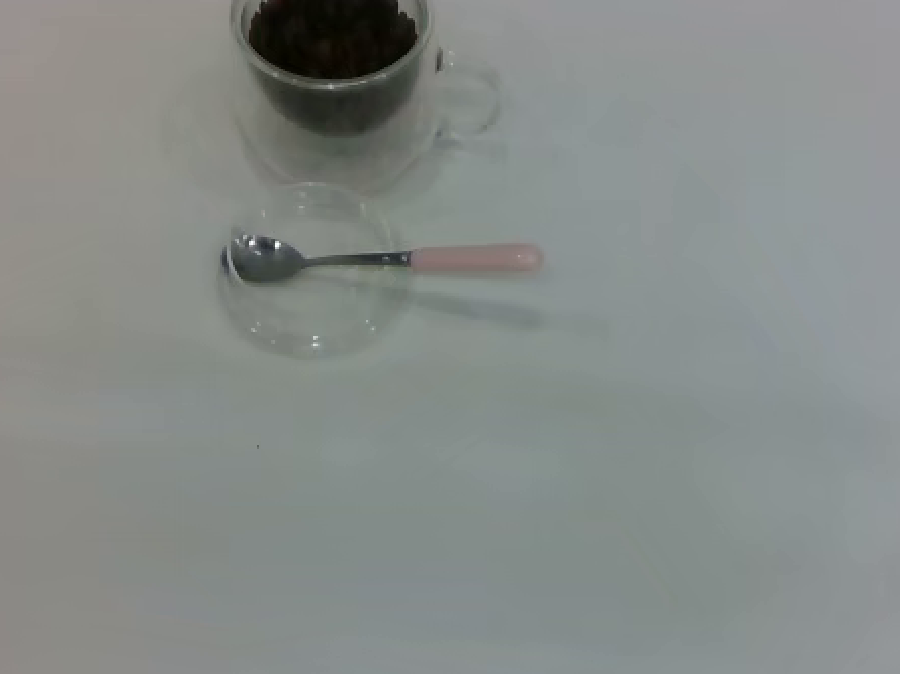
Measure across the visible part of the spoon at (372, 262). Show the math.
Physical span ≈ 14.3 cm
Edge pixels: (227, 257), (538, 268)
Apparent span = √((538 - 227)² + (268 - 257)²) = 311 px
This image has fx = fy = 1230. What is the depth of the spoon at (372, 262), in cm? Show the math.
Depth = focal length · physical span / apparent span = 1230 · 14.3 / 311 = 56.6 cm
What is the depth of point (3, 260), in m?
0.564
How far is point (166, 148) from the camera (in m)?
0.600
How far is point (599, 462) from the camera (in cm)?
52.6
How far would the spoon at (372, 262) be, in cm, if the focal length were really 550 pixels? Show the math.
Depth = focal length · physical span / apparent span = 550 · 14.3 / 311 = 25.3 cm
